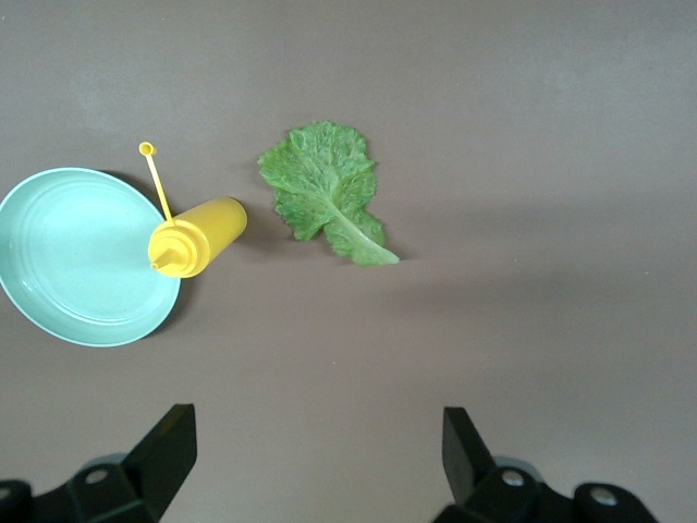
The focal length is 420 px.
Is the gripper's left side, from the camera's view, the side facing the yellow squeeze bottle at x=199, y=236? yes
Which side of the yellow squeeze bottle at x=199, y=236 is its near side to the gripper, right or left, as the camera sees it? right
